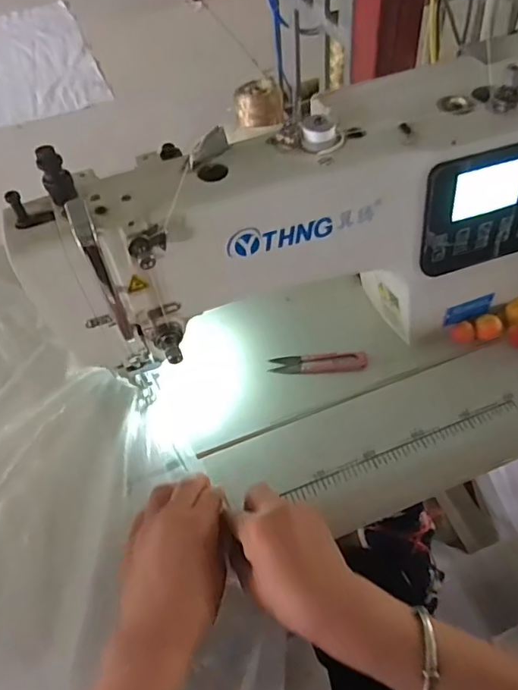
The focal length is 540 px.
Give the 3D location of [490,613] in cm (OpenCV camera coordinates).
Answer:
(30.9, 36.1, 68.2)

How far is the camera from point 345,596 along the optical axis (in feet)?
1.17

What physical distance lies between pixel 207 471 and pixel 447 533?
81.2cm

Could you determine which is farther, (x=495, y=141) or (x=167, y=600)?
(x=495, y=141)

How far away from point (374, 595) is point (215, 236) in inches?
10.92

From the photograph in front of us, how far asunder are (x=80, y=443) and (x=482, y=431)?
0.37 metres

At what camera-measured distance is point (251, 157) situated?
0.41 meters

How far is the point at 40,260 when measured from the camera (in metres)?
0.38

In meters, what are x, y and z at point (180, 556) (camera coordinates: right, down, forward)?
(-0.055, 0.150, 0.373)

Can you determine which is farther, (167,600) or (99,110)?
(99,110)

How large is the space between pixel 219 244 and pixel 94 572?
10.61 inches

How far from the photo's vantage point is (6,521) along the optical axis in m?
0.45

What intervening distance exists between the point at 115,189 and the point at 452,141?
251 mm

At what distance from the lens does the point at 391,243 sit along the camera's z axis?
0.44 meters

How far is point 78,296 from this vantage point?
400 mm

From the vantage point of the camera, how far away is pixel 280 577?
0.36 m

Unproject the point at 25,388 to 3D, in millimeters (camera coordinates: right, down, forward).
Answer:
(-218, 43, 512)

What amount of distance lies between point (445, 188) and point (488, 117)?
0.07m

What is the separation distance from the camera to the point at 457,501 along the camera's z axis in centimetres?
106.5

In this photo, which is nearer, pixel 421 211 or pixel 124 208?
pixel 124 208

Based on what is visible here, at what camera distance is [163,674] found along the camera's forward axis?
0.33m

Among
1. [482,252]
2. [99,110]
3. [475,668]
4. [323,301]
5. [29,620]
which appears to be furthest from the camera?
[99,110]

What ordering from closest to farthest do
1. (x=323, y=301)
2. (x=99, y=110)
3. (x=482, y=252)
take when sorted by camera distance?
(x=482, y=252), (x=323, y=301), (x=99, y=110)
